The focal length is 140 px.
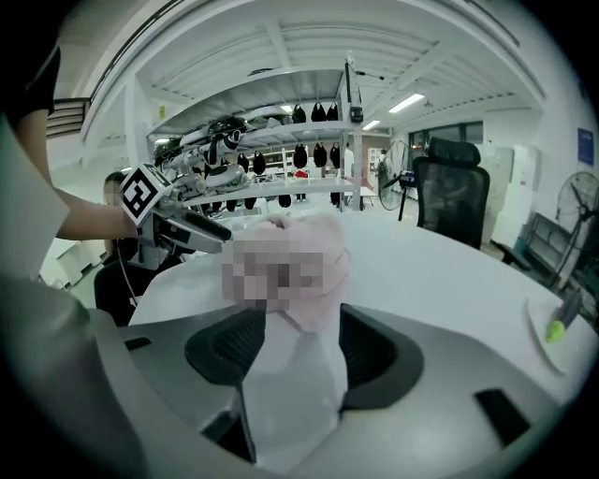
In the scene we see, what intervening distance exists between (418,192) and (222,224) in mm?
1835

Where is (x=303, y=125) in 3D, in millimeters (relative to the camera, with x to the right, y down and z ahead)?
(13, -682, 736)

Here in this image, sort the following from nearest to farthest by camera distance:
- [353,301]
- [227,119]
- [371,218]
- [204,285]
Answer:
[353,301], [204,285], [371,218], [227,119]

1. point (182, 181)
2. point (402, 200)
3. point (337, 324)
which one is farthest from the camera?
point (402, 200)

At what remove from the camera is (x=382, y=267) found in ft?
0.699

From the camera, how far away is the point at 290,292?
14.8 centimetres

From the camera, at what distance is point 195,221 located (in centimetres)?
21.1

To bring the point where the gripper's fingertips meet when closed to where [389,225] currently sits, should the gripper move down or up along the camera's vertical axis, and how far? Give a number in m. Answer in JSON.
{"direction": "up", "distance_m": 0.082}

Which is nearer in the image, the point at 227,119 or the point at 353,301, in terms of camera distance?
the point at 353,301

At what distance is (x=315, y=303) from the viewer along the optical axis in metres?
0.148

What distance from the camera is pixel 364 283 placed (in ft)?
0.620

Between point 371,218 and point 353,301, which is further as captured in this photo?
point 371,218

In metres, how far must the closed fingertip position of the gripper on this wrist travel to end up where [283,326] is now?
0.063

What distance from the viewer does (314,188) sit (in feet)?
3.056

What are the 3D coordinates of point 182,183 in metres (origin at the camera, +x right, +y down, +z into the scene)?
(-1.150, -0.514, 1.085)

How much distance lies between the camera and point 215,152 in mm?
824

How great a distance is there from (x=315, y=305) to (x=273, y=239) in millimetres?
88

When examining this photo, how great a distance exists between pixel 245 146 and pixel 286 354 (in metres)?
1.539

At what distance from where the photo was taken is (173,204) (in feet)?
0.589

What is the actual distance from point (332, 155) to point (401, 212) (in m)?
0.949

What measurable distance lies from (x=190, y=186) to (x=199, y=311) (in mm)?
1508

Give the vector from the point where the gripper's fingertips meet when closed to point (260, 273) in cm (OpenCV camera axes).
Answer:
(-3.8, -1.2, 4.2)

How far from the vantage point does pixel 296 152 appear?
4.307 feet

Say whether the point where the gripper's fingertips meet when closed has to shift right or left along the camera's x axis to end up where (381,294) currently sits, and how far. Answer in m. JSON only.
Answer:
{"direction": "right", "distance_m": 0.114}

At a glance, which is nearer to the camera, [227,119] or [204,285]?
[204,285]

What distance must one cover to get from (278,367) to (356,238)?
0.274m

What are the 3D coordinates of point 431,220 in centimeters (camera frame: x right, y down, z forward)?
(74.3, -9.4, 63.3)
